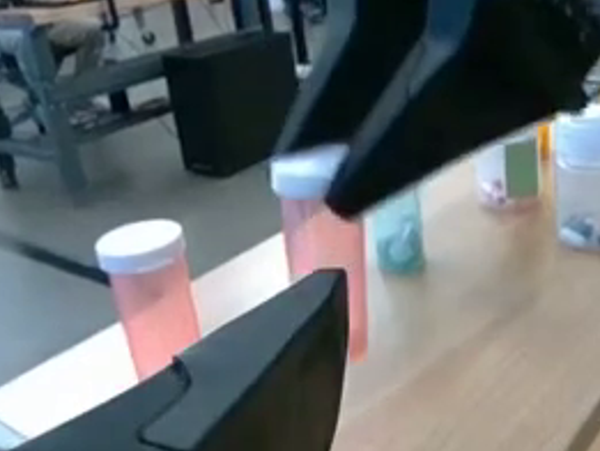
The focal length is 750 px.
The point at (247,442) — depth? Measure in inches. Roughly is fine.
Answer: 3 in
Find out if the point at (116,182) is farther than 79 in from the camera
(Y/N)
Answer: Y
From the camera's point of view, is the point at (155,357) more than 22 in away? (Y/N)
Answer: N
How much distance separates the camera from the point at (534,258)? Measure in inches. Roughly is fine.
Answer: 13 in
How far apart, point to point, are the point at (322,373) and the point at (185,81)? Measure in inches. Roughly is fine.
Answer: 136 in
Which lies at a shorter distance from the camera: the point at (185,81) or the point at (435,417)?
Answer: the point at (435,417)
